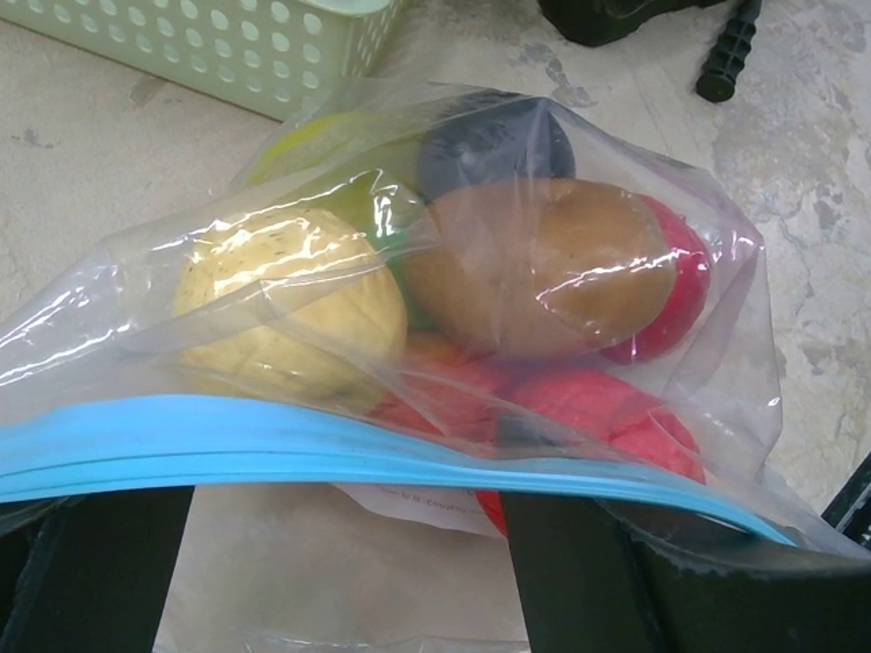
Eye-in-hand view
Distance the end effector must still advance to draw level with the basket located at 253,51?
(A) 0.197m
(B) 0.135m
(A)
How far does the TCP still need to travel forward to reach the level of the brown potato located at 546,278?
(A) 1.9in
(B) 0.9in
(A)
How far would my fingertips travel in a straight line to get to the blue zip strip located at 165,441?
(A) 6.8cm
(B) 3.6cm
(A)
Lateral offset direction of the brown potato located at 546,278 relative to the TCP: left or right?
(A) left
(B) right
(B)
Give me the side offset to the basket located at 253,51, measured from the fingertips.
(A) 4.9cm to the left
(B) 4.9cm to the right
(A)
